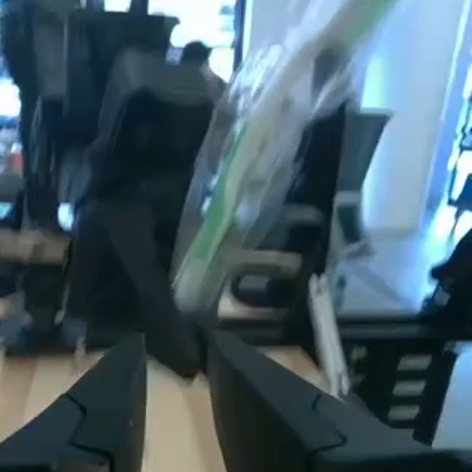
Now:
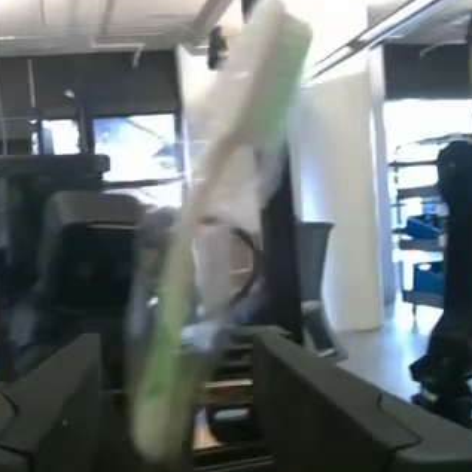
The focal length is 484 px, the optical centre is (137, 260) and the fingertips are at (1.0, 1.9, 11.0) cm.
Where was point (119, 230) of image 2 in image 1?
[180, 97]
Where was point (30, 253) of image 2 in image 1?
[91, 110]
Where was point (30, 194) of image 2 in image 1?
[96, 46]
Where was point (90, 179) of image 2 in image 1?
[155, 40]
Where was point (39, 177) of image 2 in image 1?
[105, 31]
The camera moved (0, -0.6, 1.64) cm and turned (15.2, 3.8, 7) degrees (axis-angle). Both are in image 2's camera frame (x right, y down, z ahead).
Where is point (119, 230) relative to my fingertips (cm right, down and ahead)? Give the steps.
Match in image 1: (180, 97)
Lens distortion: too large to triangulate
Depth ≈ 20.3 cm
Right of the camera = (x − centre x) × depth ÷ focal length = (119 − 137) × 20.3 ÷ 484 = -0.8 cm
Down from the camera = (y − centre y) × depth ÷ focal length = (230 − 260) × 20.3 ÷ 484 = -1.3 cm
Offset = (right, down, depth) − fingertips = (-0.8, -1.3, 20.3) − (1.0, 1.9, 11.0) = (-1.8, -3.2, 9.3) cm
If I closed now, would that point be between the fingertips? no
